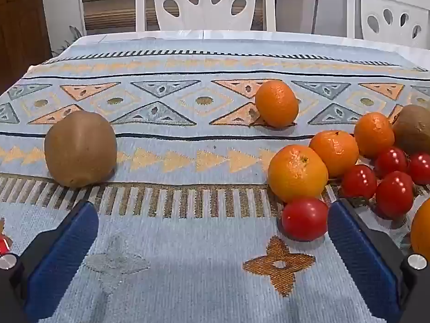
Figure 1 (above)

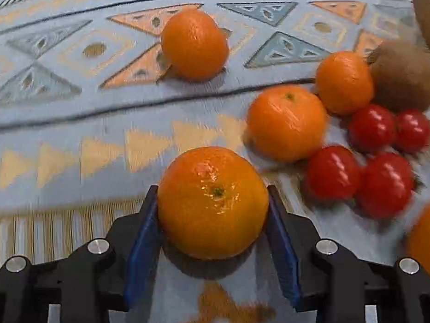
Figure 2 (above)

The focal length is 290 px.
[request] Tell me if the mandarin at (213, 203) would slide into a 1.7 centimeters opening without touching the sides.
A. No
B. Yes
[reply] A. No
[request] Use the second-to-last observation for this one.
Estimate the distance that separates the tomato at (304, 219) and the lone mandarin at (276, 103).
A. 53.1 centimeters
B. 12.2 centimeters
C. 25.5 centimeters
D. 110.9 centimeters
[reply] B. 12.2 centimeters
